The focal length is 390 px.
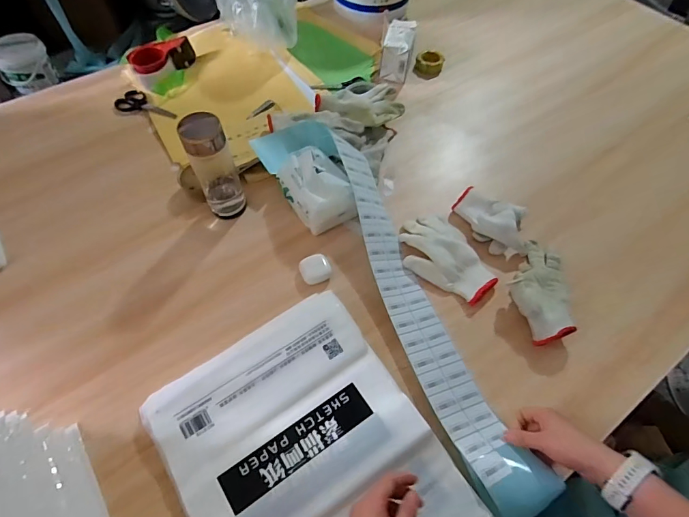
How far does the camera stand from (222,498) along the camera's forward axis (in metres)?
0.474

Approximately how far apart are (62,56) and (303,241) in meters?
2.290

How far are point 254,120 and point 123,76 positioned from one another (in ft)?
1.221

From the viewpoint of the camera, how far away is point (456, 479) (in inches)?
18.71

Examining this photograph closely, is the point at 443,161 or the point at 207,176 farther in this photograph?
the point at 443,161

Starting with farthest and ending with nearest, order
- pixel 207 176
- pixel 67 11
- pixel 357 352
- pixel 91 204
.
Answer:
pixel 67 11 → pixel 91 204 → pixel 207 176 → pixel 357 352

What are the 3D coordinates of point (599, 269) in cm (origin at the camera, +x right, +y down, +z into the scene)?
(43.3, 1.8, 66.4)

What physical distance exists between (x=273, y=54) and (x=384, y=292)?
638 mm

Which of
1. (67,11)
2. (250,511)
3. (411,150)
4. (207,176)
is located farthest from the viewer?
(67,11)

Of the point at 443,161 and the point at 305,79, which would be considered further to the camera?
the point at 305,79

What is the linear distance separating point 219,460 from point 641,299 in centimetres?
69.5

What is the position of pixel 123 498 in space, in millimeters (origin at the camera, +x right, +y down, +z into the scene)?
(-275, 299, 487)

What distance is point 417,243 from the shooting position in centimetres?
65.9

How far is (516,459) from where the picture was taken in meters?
0.485

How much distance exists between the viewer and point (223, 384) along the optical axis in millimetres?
544

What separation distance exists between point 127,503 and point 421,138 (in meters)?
0.814

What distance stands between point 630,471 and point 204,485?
0.477 metres

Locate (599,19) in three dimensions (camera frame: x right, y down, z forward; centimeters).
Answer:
(66.2, -62.1, 101.7)

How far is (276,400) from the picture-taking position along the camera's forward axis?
534 millimetres

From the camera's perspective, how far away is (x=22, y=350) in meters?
0.588

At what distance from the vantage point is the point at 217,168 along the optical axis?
2.079ft

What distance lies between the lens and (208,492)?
0.478 m

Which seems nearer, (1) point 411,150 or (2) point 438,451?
(2) point 438,451
